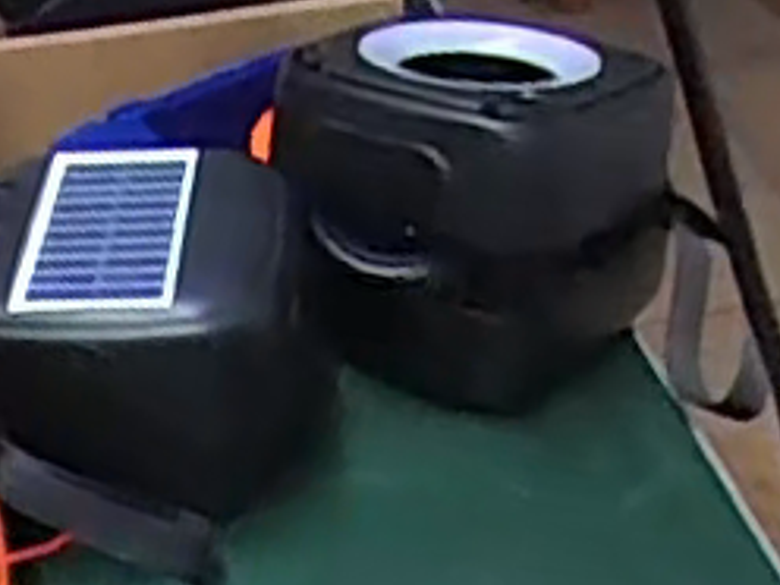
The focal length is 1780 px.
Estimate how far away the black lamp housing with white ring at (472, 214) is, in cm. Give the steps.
Edges: (274, 161), (669, 161)
Physical size: about 12.9 cm
Size in pixels = 669 - 274 = 395 px
Depth = focal length * physical size / size in pixels = 1780 * 12.9 / 395 = 58.1 cm
